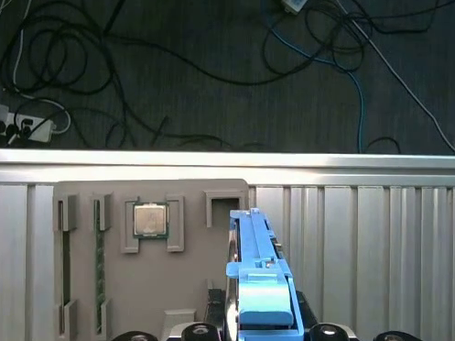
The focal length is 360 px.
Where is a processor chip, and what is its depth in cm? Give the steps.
Pixel: (150, 215)
Edge pixels: (151, 203), (151, 237)
Size in the image = 237 − 203 = 34 px
Real size ≈ 3.6 cm
Depth = focal length × real size / size in the image = 360 × 3.6 / 34 = 38.1 cm
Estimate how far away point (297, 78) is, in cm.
126.8
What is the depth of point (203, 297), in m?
0.390
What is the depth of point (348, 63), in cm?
128.4
